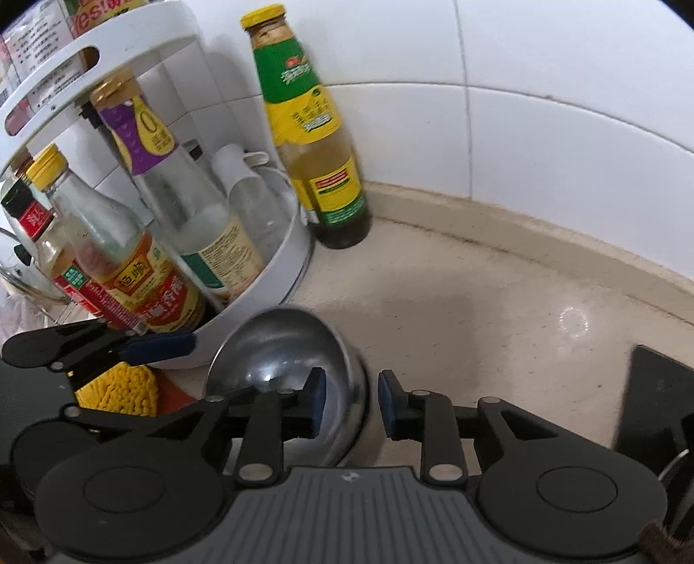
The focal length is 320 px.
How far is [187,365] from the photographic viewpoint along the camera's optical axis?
0.30m

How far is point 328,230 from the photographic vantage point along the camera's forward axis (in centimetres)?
34.1

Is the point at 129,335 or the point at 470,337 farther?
the point at 470,337

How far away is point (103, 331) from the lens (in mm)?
165

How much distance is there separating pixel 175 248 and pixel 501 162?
0.29m

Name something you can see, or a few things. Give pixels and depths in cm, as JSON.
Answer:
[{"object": "white round rack", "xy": [278, 260], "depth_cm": 29.7}, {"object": "yellow cloth", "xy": [122, 391], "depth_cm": 29.8}]

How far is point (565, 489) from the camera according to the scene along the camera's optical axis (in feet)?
0.15

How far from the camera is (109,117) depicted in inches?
5.49

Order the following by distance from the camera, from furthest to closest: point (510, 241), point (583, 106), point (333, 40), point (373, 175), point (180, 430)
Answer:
point (373, 175) > point (510, 241) > point (333, 40) > point (583, 106) > point (180, 430)

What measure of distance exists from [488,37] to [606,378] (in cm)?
28.9

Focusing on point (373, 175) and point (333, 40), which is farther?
point (373, 175)

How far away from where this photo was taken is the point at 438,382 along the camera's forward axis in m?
0.25

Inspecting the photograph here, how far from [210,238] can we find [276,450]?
20.8 centimetres

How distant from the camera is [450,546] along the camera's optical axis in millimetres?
38

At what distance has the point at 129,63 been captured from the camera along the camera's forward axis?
0.13 meters

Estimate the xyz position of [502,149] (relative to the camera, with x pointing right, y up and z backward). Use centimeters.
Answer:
(13.3, 13.2, -24.0)

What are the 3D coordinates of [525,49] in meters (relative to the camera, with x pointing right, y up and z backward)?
(0.126, 0.181, -0.156)

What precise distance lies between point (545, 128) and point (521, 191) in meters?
0.07
